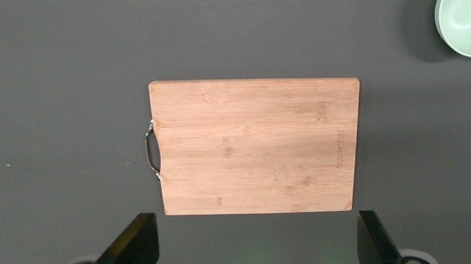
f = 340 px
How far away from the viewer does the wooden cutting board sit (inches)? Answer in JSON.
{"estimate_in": 22.3}
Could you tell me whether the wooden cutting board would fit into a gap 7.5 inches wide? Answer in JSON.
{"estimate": false}
